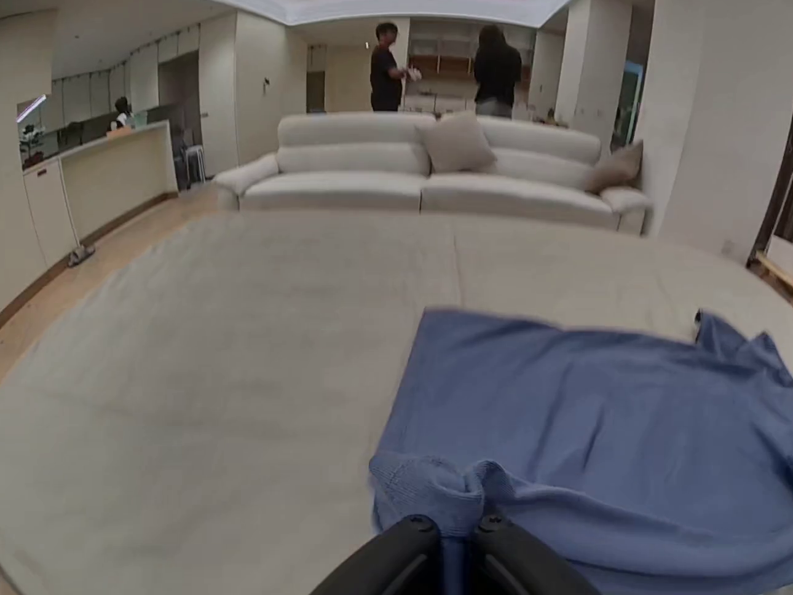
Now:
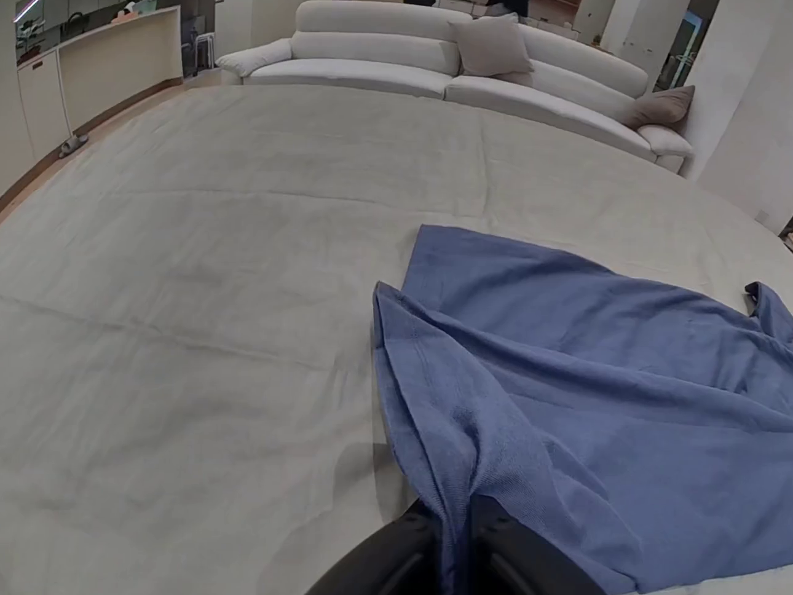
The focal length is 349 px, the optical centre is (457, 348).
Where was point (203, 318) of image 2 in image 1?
[269, 413]
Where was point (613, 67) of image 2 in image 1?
[567, 140]
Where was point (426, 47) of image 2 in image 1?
[398, 152]
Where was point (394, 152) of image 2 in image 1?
[387, 271]
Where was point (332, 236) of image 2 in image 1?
[353, 347]
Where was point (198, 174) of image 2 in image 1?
[233, 301]
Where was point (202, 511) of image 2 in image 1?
[288, 539]
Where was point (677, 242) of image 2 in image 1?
[628, 301]
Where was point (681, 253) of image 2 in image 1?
[631, 310]
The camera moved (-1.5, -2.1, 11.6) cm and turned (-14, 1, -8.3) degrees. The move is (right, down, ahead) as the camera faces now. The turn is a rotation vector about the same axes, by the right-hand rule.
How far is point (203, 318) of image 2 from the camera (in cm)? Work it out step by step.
Match in image 1: (269, 413)
Lens distortion: too large to triangulate
Depth ≈ 23.1 cm
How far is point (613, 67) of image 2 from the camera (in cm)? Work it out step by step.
Match in image 1: (567, 140)
Lens distortion: too large to triangulate
Depth ≈ 160.7 cm
